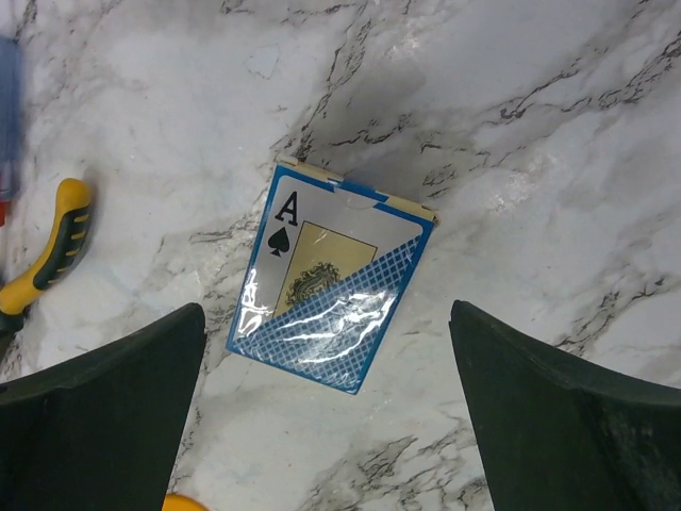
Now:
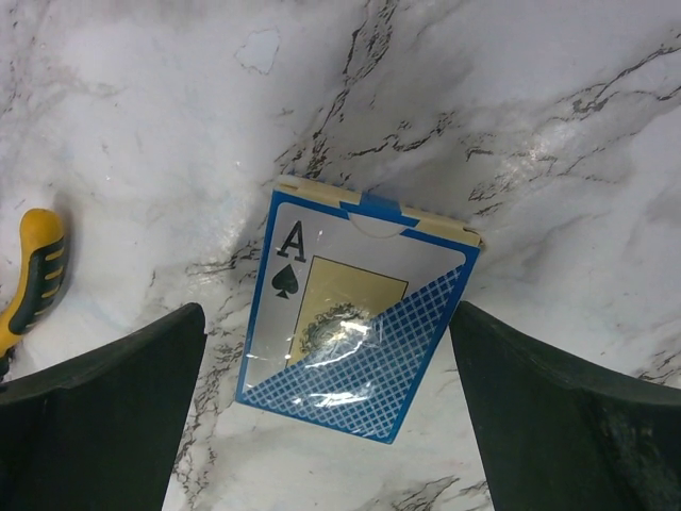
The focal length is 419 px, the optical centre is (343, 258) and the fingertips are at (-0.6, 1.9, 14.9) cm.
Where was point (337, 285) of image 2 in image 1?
[321, 246]
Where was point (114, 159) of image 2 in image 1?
[138, 141]
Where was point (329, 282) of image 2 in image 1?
[314, 244]
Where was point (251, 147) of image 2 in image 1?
[252, 136]
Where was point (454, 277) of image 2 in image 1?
[414, 245]
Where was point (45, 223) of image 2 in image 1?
[77, 190]
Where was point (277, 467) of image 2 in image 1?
[256, 428]
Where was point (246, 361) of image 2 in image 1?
[239, 310]
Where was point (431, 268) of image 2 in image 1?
[396, 237]
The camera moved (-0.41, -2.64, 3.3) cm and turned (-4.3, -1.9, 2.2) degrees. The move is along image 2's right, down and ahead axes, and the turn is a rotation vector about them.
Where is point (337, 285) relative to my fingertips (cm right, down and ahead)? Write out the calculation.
Same point in image 1: (321, 246)
Lens distortion: small
Without the rotation = (321, 246) rotated by (4.3, 1.9, -2.2) degrees = (334, 215)
Disparity in y = 215 - 285 = -70 px
Pixels from centre = 215 - 258 = -43 px
Depth = (focal length * move down - pixels from centre * move ahead) / disparity = (419 * (-2.64) - (-43) * 3.3) / (-70) = (-1106.16 - (-141.9)) / (-70) = -964.26 / (-70) = 13.8 cm
Right of the camera = (x - centre x) * depth / focal length = (337 - 343) * 13.8 / 419 = -0.2 cm
Down from the camera = (y - centre y) * depth / focal length = (285 - 258) * 13.8 / 419 = 0.9 cm
From the fingertips = (right, down, depth) - fingertips = (-0.2, 0.9, 13.8) - (-0.6, 1.9, 14.9) = (0.4, -1.0, -1.1) cm
Is that point where the fingertips would close? maybe
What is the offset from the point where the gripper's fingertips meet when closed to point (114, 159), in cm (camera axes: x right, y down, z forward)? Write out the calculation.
Same point in image 1: (138, 141)
Lens distortion: small
Without the rotation = (138, 141) rotated by (4.3, 1.9, -2.2) degrees = (145, 116)
Disparity in y = 116 - 159 = -43 px
Pixels from centre = 116 - 258 = -142 px
Depth = (focal length * move down - pixels from centre * move ahead) / disparity = (419 * (-2.64) - (-142) * 3.3) / (-43) = (-1106.16 - (-468.6)) / (-43) = -637.56 / (-43) = 14.8 cm
Right of the camera: about -8.2 cm
Down from the camera: about -3.6 cm
From the fingertips = (right, down, depth) - fingertips = (-8.2, -3.6, 14.8) - (-0.6, 1.9, 14.9) = (-7.6, -5.5, -0.1) cm
Is that point where the fingertips would close? no
